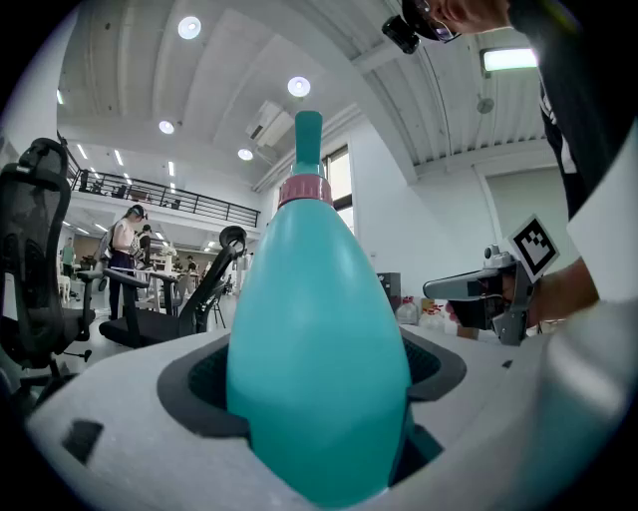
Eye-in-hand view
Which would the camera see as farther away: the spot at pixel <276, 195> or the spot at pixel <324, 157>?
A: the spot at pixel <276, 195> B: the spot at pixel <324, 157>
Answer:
A: the spot at pixel <276, 195>
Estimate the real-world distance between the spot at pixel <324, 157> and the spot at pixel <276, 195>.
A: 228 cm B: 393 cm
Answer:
A: 228 cm
